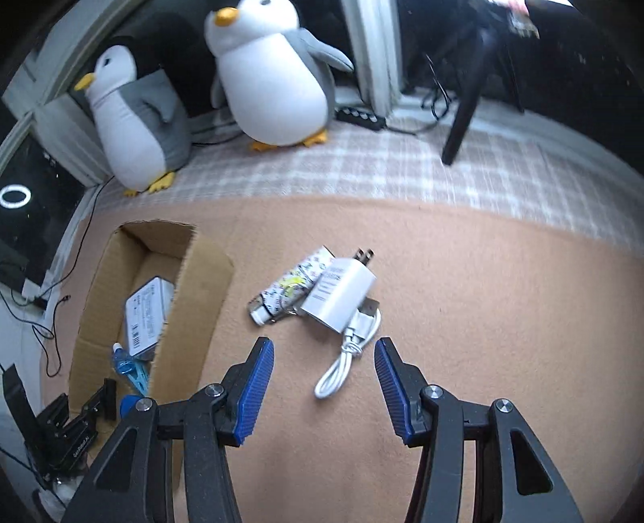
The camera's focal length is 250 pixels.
which is nearer, pixel (327, 230) or pixel (442, 382)
Reply in plain English.
Pretty sure it's pixel (442, 382).
I need the actual distance from pixel (442, 382) to pixel (327, 230), not the on-screen one. Reply in plain English.
approx 158 mm
If I drew a straight line from pixel (488, 287) to pixel (529, 194), how long would it be? Reply in plain English.
I'd say 137 mm.
So how far away from us is pixel (218, 178) in this picture? Reply in plain English.
Its depth is about 291 mm.
depth from camera for pixel (488, 287)
Reply in plain English.
Depth: 168 mm.
